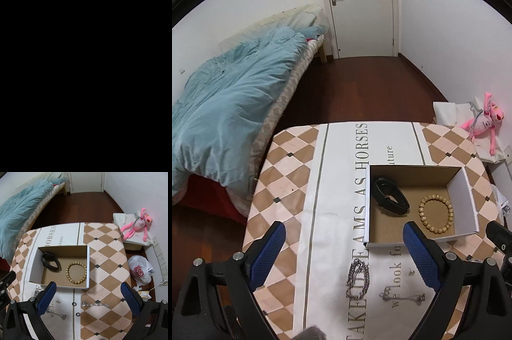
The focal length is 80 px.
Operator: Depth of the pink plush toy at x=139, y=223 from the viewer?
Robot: 574 mm.
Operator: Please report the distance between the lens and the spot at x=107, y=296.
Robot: 219 mm.
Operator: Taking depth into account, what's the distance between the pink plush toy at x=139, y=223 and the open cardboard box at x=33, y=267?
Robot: 836 mm.
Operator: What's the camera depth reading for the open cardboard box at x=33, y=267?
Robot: 214 mm.
